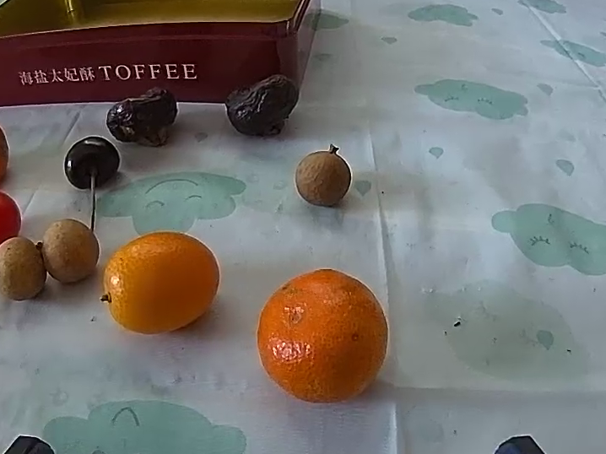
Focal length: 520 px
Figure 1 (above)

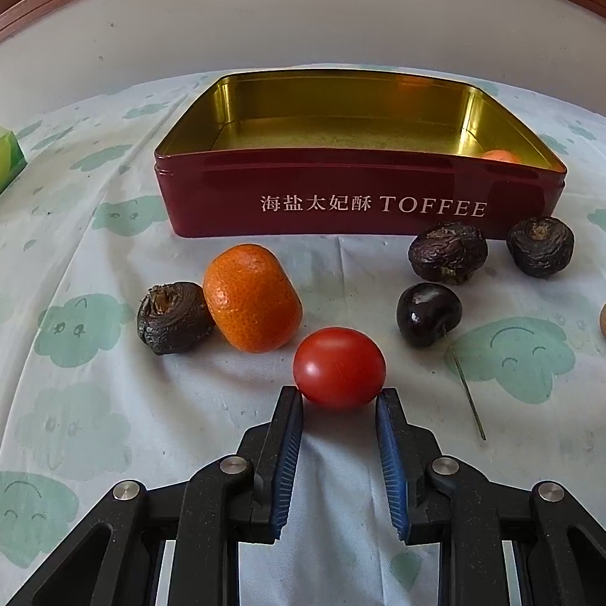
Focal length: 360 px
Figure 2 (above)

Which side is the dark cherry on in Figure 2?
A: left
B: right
B
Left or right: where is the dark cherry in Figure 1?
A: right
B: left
B
